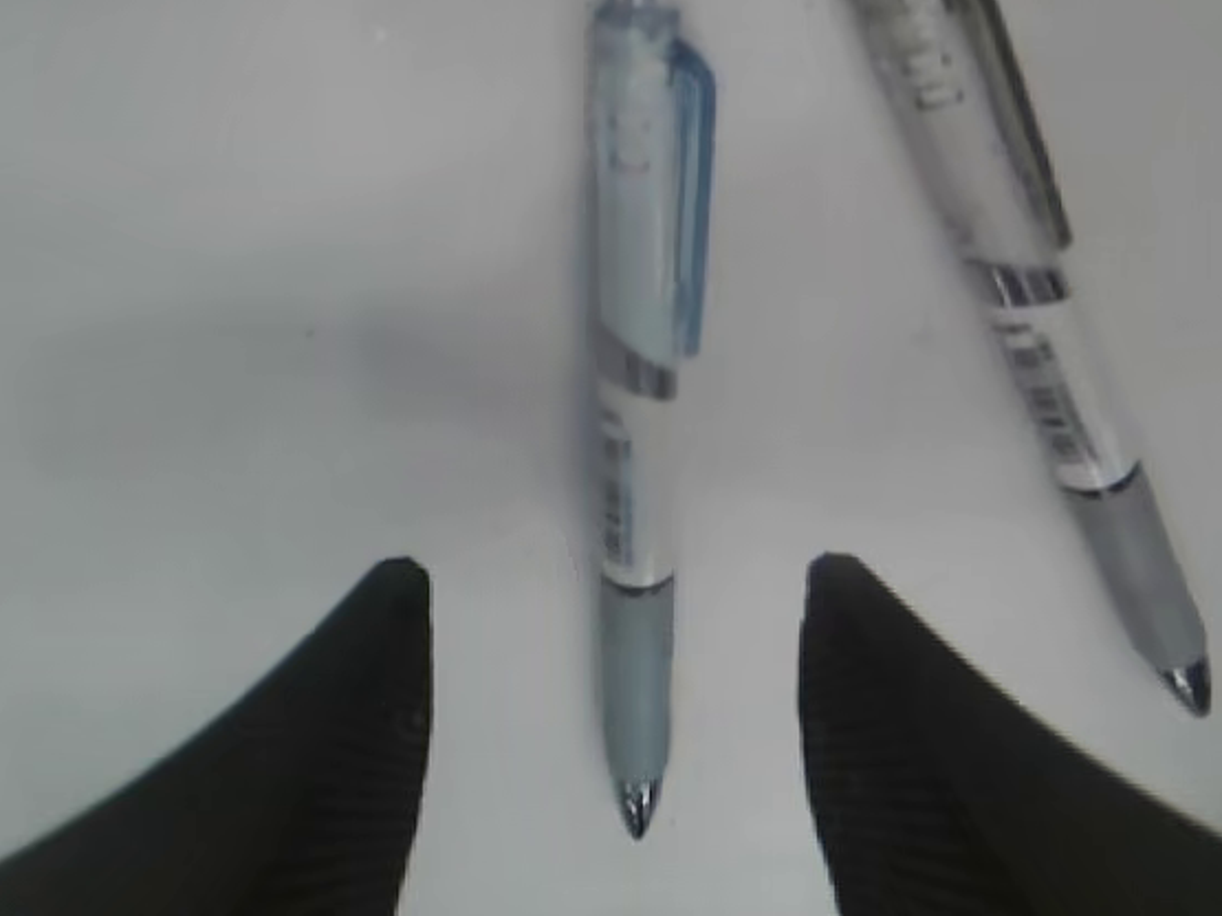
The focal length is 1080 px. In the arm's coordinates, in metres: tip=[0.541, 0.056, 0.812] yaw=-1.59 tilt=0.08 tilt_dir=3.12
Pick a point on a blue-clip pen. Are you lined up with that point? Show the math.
Blue-clip pen: at (637, 355)
Going straight down, the gripper lands at: (615, 454)
Gap right in the image ≈ 0.003 m
Gap up in the image ≈ 0.016 m
Image right, in the arm's axes = (cos(yaw), sin(yaw)) = (cos(-1.59), sin(-1.59)) = (-0.019, -1.000)
Image up, in the arm's axes = (-sin(yaw), cos(yaw)) = (1.000, -0.019)
Move = gap right · image right + gap up · image up = 0.003 · (-0.019, -1.000) + 0.016 · (1.000, -0.019) = (0.016, -0.003) m
Goal = tip + move = (0.541, 0.056) + (0.016, -0.003) = (0.557, 0.053) m
Distance to move = √(0.016² + (-0.003)²) = 0.016 m
Lined up (within 0.02 m)? 0.016 < 0.02, so yes
